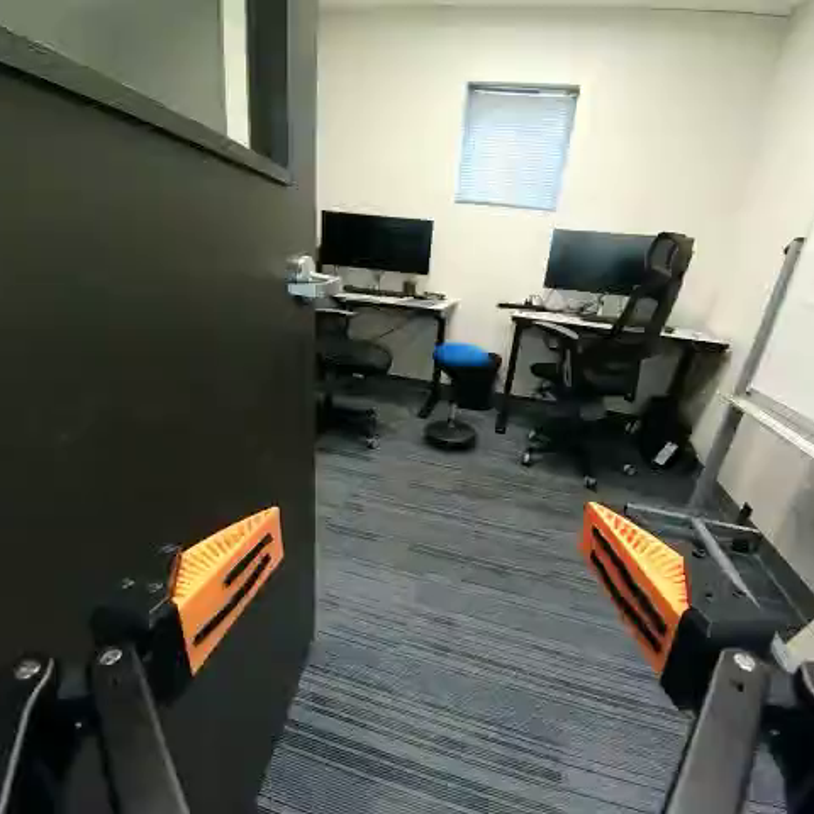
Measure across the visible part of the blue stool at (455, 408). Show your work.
Physical size ≈ 61.4 cm
Opposite edges: (446, 449), (470, 345)
Size in the image = sqrt((470 - 446)^2 + (449 - 345)^2) = 107 px
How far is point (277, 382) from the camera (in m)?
0.521
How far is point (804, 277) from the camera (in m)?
1.320
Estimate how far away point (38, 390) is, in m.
0.203
